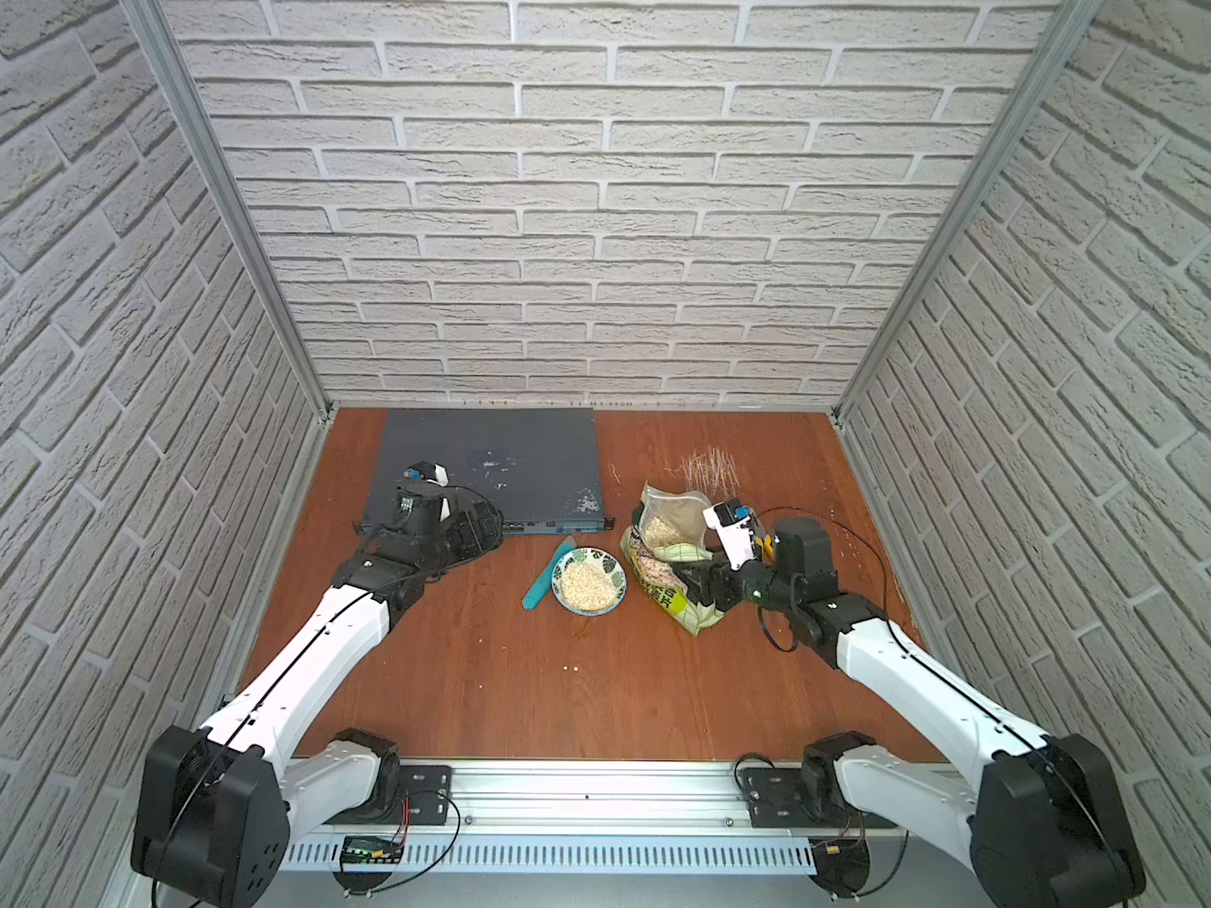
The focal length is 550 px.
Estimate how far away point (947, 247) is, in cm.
93.4
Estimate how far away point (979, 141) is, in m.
0.83
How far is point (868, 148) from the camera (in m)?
0.85
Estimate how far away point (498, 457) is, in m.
1.09
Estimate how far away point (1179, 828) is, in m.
0.60
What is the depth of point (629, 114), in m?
0.81
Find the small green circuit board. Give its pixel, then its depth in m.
(356, 849), 0.736 m
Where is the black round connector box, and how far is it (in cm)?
(843, 866), 71.3 cm
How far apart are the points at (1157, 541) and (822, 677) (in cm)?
43.8
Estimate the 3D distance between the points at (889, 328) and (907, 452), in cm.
24.6
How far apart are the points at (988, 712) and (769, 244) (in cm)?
78.3
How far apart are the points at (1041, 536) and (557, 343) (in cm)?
84.8
